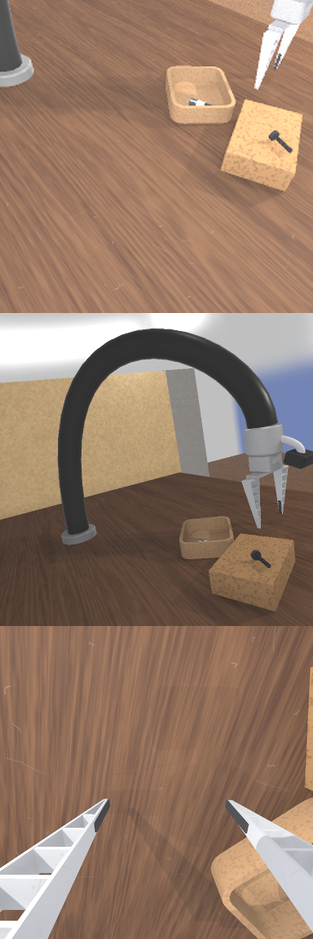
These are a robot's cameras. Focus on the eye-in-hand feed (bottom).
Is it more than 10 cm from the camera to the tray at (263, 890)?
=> Yep.
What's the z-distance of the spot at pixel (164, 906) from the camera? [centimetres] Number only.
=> 19.7
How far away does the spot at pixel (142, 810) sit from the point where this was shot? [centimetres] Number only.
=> 15.6
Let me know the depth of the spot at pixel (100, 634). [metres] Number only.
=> 0.113
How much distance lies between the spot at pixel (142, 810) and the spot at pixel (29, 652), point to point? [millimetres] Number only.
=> 133
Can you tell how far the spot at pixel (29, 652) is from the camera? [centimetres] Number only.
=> 11.5
